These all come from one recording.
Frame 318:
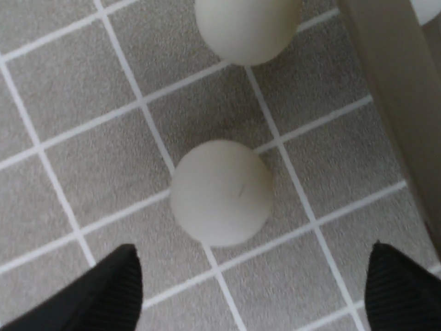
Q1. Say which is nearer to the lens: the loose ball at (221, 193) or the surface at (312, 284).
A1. loose ball at (221, 193)

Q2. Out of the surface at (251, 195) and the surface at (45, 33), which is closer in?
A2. surface at (251, 195)

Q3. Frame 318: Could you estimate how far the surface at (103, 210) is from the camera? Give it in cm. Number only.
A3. 18.6

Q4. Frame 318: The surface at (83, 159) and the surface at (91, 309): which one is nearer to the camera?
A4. surface at (91, 309)

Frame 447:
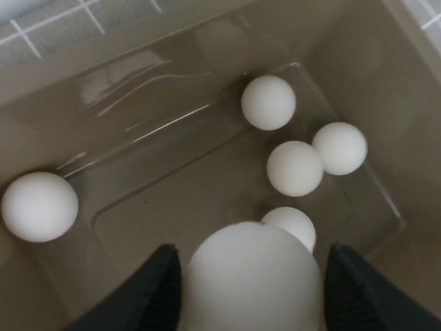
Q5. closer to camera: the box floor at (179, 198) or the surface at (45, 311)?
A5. surface at (45, 311)

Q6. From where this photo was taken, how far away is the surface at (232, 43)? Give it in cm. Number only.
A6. 25.8

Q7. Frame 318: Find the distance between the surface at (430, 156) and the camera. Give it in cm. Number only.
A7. 9.6

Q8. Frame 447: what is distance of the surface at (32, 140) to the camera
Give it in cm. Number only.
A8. 22.9

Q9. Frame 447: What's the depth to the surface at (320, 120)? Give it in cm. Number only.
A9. 34.6

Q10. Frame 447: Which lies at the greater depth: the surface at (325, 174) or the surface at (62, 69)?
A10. surface at (325, 174)

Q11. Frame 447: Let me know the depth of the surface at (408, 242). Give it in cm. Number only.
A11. 32.2

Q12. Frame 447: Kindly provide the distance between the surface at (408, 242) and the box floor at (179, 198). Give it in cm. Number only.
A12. 18.5

